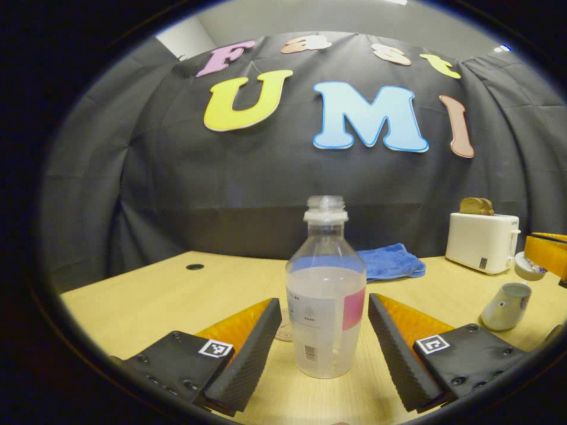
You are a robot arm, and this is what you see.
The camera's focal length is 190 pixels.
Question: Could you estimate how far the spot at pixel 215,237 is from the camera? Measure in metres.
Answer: I'd say 0.650 m.

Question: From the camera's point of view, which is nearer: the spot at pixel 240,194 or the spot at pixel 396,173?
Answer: The spot at pixel 396,173, I think.

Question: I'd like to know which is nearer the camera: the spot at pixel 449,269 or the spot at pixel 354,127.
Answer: The spot at pixel 449,269 is the nearer one.

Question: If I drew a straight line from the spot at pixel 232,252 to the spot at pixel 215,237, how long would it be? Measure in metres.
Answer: 0.087 m

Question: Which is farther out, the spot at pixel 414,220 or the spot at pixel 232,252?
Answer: the spot at pixel 232,252

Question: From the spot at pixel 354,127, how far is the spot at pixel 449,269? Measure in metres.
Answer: Best guess: 0.566 m.

